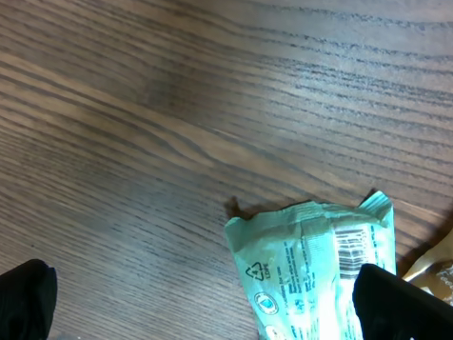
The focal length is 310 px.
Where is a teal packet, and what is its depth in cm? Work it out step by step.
Pixel: (303, 248)
Edge pixels: (243, 284), (394, 261)
Apparent size = sqrt((394 - 243)**2 + (284 - 261)**2) = 153 px
Real size ~ 7.3 cm
Distance from the camera = focal length * real size / apparent size = 310 * 7.3 / 153 = 14.8 cm
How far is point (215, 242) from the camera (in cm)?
17.4
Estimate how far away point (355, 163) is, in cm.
15.2
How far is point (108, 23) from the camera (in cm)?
14.8
